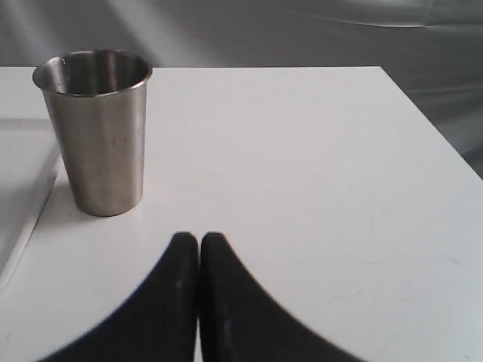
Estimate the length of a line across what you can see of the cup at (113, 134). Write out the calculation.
Real span: about 13.6 cm
Endpoints: (84, 50), (137, 203)
Span in pixels = sqrt((137 - 84)^2 + (203 - 50)^2) = 162 px
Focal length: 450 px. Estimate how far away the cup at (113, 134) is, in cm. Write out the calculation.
Depth = focal length * real span / span in pixels = 450 * 13.6 / 162 = 37.8 cm
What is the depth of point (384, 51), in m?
0.93
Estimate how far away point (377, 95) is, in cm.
60.9
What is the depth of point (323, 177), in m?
0.44
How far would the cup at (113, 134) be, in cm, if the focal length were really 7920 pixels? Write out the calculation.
Depth = focal length * real span / span in pixels = 7920 * 13.6 / 162 = 664.9 cm
